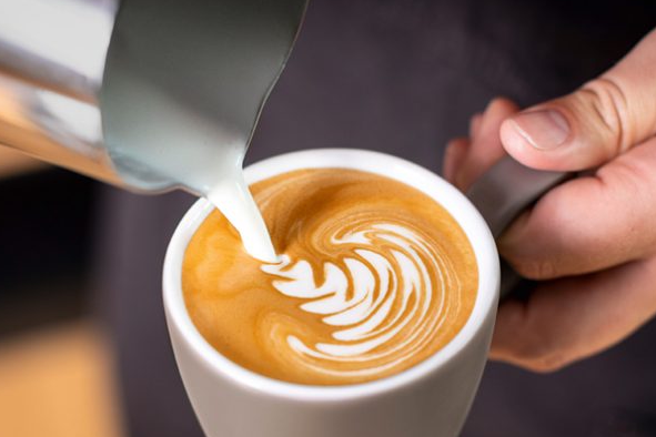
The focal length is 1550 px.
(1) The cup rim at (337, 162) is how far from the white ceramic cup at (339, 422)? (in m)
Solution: Straight line: 0.093 m.
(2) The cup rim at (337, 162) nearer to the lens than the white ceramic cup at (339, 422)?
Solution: No.
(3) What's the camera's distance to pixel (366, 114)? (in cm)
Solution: Estimated at 52.8 cm.
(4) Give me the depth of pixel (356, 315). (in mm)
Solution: Maybe 411 mm.
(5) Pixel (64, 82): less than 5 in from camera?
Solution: No.
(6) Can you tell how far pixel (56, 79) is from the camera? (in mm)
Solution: I'd estimate 331 mm.
